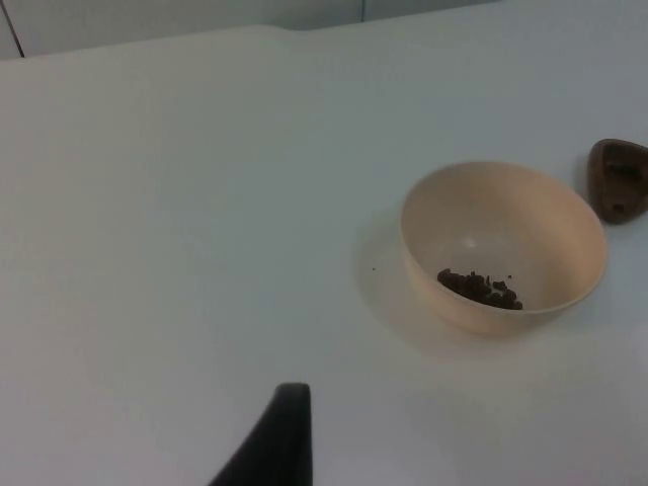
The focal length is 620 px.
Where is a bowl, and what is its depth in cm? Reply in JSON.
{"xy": [498, 220], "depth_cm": 51.3}
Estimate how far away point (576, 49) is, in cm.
73.4
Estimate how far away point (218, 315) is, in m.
0.47
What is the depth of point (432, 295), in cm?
42.7
